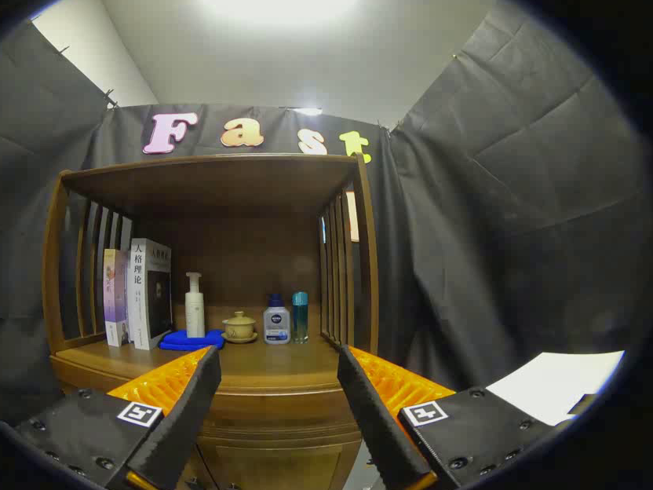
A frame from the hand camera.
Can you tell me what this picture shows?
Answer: A robot gripper with orange-padded fingers faces a wooden cabinet holding books, bottles, a lidded cup and a blue cloth, with colourful letters on the dark backdrop above.
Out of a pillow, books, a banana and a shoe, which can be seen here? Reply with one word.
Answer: Books
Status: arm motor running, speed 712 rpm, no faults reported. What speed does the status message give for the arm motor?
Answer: The arm motor speed is given as 712 rpm.
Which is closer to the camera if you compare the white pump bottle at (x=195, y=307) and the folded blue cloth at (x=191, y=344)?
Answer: folded blue cloth
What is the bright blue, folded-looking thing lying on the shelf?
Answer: A folded blue cloth
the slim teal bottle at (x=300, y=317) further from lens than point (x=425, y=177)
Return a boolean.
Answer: False
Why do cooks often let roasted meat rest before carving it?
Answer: Resting lets the juices settle back into the meat so less runs out when it is cut.
